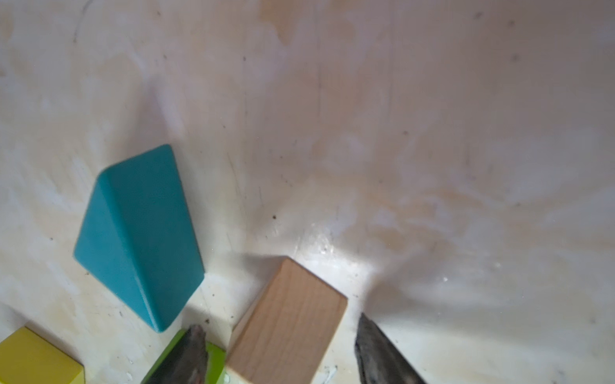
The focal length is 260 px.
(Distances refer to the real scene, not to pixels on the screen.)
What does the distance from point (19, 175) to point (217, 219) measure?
112 millimetres

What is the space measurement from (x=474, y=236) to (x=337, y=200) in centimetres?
4.1

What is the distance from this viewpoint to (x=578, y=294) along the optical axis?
8.3cm

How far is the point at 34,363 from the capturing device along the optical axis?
0.17 meters

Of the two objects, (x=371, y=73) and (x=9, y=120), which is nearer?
(x=371, y=73)

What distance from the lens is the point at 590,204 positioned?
7.4cm

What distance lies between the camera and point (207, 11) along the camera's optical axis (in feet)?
0.24

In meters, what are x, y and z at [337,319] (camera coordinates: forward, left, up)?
(0.090, -0.009, -0.039)

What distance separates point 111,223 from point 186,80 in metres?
0.05

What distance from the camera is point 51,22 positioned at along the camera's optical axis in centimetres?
8.4

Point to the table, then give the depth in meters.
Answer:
[443, 124], 0.073 meters

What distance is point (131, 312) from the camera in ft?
0.46

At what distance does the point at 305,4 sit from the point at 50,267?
0.19 m

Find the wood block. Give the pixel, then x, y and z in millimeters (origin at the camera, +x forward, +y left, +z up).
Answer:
[286, 335], at (84, 7, -42)

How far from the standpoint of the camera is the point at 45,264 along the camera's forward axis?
14.3cm

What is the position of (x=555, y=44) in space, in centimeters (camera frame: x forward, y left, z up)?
(6.3, -5.4, 3.0)

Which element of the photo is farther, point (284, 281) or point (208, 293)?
point (208, 293)

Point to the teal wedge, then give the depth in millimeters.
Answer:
(142, 237), 79 millimeters

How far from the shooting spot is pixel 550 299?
0.09 metres
